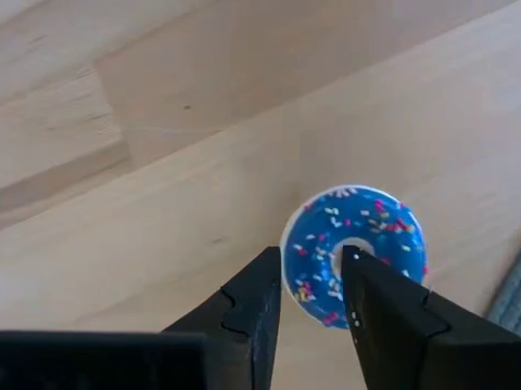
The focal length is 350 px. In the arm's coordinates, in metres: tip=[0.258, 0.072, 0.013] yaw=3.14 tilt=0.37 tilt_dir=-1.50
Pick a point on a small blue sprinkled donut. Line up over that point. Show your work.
Small blue sprinkled donut: at (386, 234)
Where the gripper would land: (300, 259)
Gap right in the image ≈ 0.025 m
Gap up in the image ≈ 0.008 m
Image right, in the arm's axes = (cos(yaw), sin(yaw)) = (cos(3.14), sin(3.14)) = (-1.000, 0.002)
Image up, in the arm's axes = (-sin(yaw), cos(yaw)) = (-0.002, -1.000)
Move = gap right * image right + gap up * image up = 0.025 * (-1.000, 0.002) + 0.008 * (-0.002, -1.000) = (-0.025, -0.008) m
New position = tip + move = (0.258, 0.072) + (-0.025, -0.008) = (0.233, 0.064) m
Length of the move = sqrt((-0.025)^2 + (-0.008)^2) = 0.026 m
Lined up already (within 0.02 m)? 0.026 >= 0.02, so no
